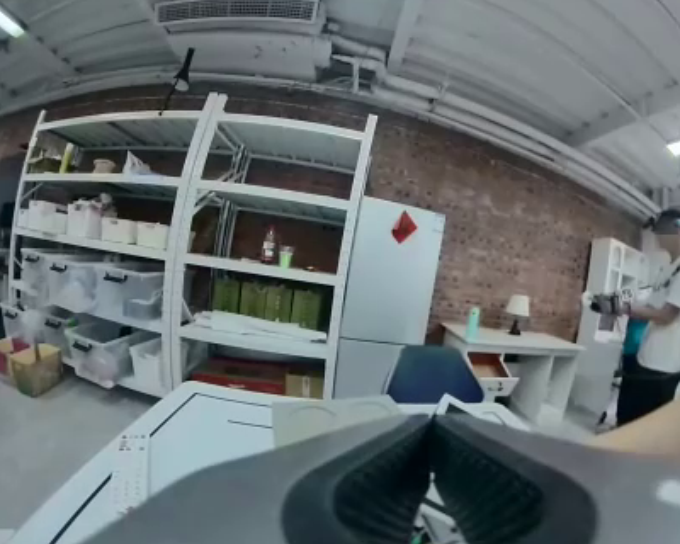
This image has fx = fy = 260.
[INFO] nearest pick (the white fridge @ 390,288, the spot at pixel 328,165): white fridge @ 390,288
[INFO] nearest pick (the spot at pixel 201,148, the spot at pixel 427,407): spot at pixel 427,407
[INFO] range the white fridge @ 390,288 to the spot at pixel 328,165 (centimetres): 116
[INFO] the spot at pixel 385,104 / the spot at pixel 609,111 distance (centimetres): 204
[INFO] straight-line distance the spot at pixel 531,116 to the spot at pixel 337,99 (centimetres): 185
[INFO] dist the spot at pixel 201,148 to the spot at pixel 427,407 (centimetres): 176
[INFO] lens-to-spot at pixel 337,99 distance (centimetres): 210
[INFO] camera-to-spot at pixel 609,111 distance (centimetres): 124
